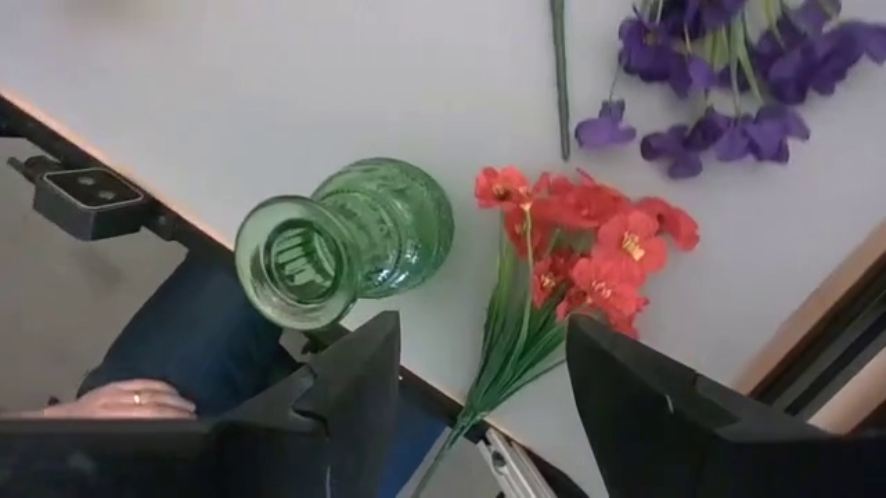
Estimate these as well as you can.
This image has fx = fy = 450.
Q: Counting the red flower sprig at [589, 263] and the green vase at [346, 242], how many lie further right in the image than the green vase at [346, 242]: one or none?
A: One.
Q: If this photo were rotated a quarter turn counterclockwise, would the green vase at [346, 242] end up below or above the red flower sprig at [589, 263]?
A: Below.
